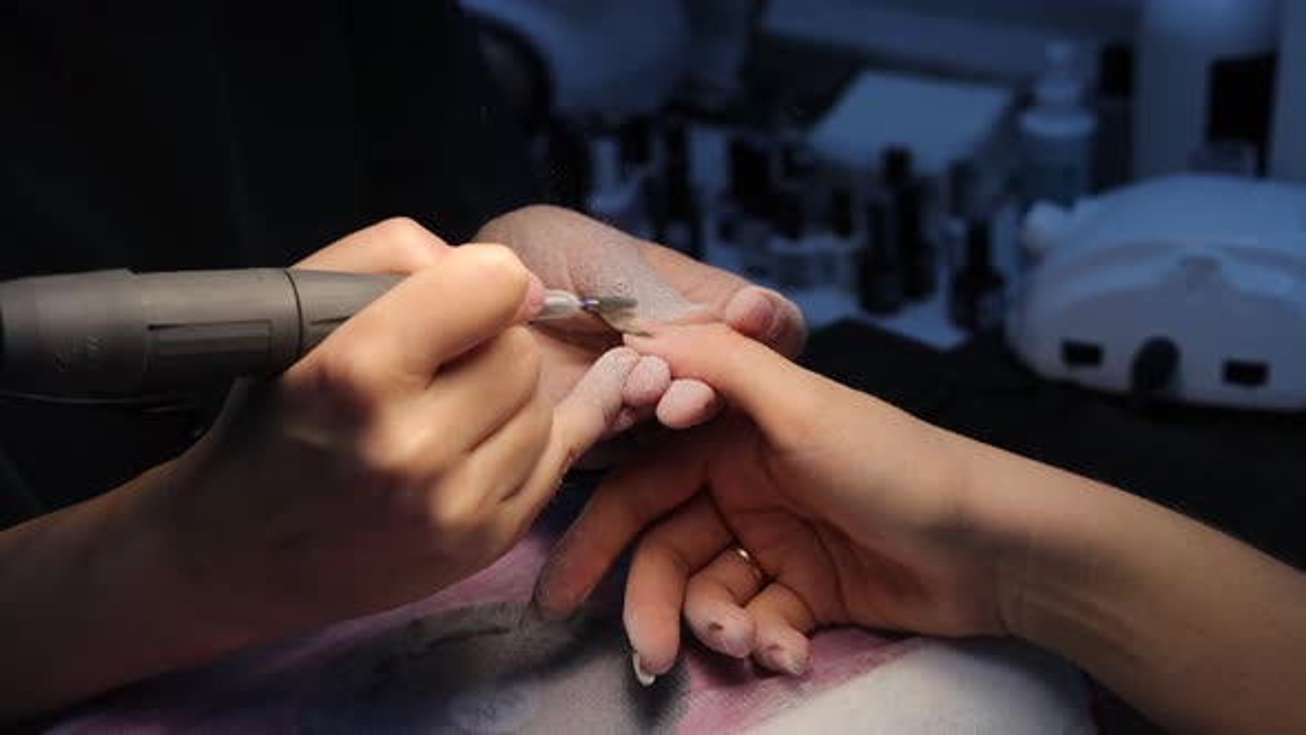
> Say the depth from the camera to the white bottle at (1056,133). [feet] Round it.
I'd say 5 ft.
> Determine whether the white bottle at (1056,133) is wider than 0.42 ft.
no
